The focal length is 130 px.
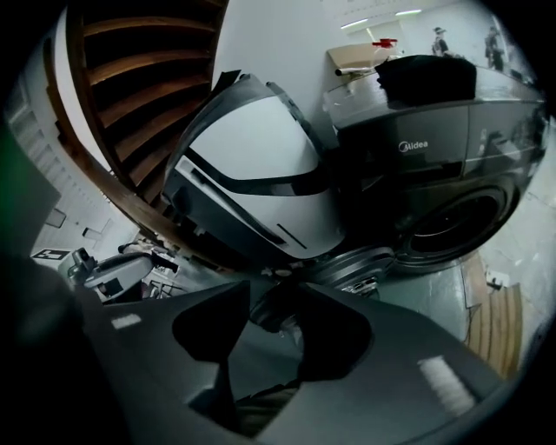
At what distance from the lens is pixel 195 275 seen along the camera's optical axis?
216.0cm

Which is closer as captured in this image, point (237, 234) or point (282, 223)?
point (282, 223)

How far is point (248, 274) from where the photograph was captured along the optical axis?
4.282 feet

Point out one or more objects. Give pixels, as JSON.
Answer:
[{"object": "washing machine", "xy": [420, 147]}]

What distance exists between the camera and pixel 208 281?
177.0 centimetres

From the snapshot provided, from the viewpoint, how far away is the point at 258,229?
0.57 metres

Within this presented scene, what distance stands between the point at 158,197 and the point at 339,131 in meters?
1.65

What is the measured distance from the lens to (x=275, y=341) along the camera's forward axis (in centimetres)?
78.1

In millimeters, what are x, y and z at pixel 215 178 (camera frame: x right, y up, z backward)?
(-206, 134, -401)

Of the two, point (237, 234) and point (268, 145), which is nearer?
point (268, 145)

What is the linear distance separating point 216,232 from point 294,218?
40.7 centimetres

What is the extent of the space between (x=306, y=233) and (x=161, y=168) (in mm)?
1509

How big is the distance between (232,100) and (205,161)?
194 millimetres

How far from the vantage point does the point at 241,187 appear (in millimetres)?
427

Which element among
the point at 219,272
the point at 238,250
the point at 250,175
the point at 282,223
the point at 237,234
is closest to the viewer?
the point at 250,175

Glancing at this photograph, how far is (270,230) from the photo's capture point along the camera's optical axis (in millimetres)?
573

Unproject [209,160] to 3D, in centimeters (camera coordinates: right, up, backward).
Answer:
(-20.6, 17.9, -35.7)

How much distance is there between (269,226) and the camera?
21.70 inches
